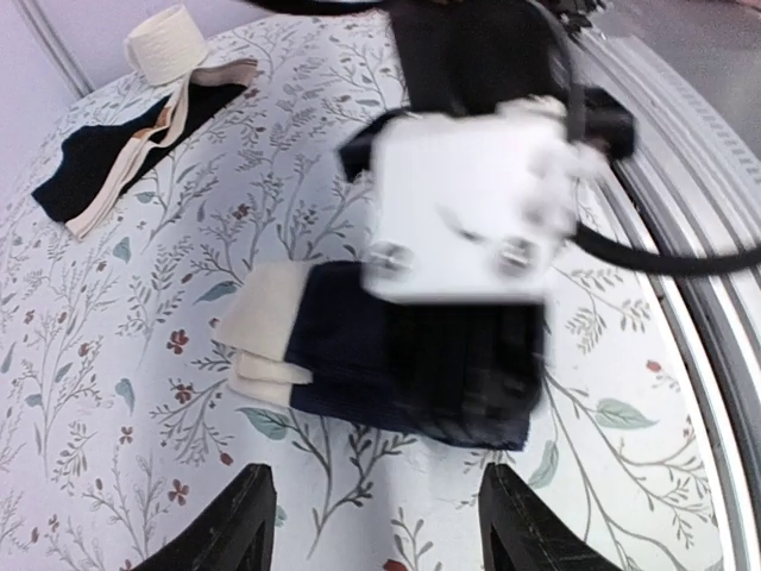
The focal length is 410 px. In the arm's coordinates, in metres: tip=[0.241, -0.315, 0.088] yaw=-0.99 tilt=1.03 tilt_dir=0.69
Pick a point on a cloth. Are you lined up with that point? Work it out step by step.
Cloth: pixel (107, 157)
Going straight down, the gripper lands at: (411, 496)
Offset right in the image ≈ -0.308 m
Offset up in the image ≈ 0.296 m
Image right, in the arm's axes = (cos(yaw), sin(yaw)) = (cos(-0.99), sin(-0.99)) = (0.549, -0.836)
Image up, in the arm's axes = (-sin(yaw), cos(yaw)) = (0.836, 0.549)
Move = offset right × image right + offset up × image up = -0.308 × (0.549, -0.836) + 0.296 × (0.836, 0.549) = (0.078, 0.420) m
Goal = tip + move = (0.241, -0.315) + (0.078, 0.420) = (0.319, 0.105) m
Distance to move = √(0.078² + 0.420²) = 0.427 m
Lined up (within 0.02 m)? 0.427 ≥ 0.02, so no
